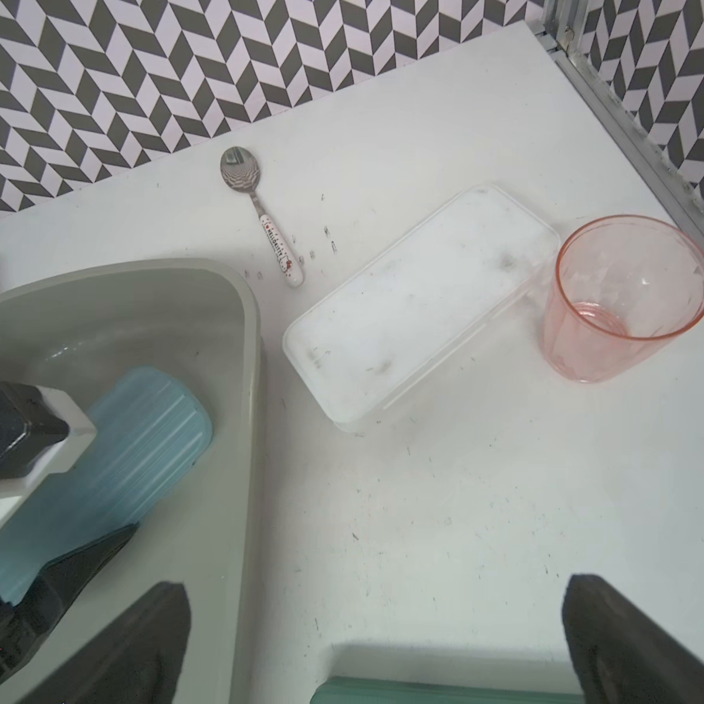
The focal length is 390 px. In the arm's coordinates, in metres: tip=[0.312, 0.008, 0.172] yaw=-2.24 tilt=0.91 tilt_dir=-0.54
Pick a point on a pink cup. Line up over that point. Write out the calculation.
Pink cup: at (629, 298)
Where the gripper would land: (397, 574)
Error right in the image: about 0.162 m
Error up in the image: about 0.155 m
Image right, in the arm's axes = (cos(yaw), sin(yaw)) = (cos(-2.24), sin(-2.24)) = (-0.620, -0.784)
Image up, in the arm's axes = (-sin(yaw), cos(yaw)) = (0.784, -0.620)
Move = error right * image right + error up * image up = 0.162 * (-0.620, -0.784) + 0.155 * (0.784, -0.620) = (0.021, -0.223) m
Goal = tip + move = (0.312, 0.008) + (0.021, -0.223) = (0.333, -0.215) m
Distance to move = sqrt(0.021^2 + (-0.223)^2) = 0.224 m
Lined up to begin with (within 0.02 m)? 0.224 >= 0.02, so no
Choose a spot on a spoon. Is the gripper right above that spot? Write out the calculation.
Spoon: at (263, 220)
Where the gripper would land: (397, 574)
Error right in the image: about -0.108 m
Error up in the image: about 0.277 m
Image right, in the arm's axes = (cos(yaw), sin(yaw)) = (cos(-2.24), sin(-2.24)) = (-0.620, -0.784)
Image up, in the arm's axes = (-sin(yaw), cos(yaw)) = (0.784, -0.620)
Move = error right * image right + error up * image up = -0.108 * (-0.620, -0.784) + 0.277 * (0.784, -0.620) = (0.284, -0.087) m
Goal = tip + move = (0.312, 0.008) + (0.284, -0.087) = (0.596, -0.079) m
Distance to move = sqrt(0.284^2 + (-0.087)^2) = 0.297 m
Lined up (within 0.02 m)? 0.297 >= 0.02, so no
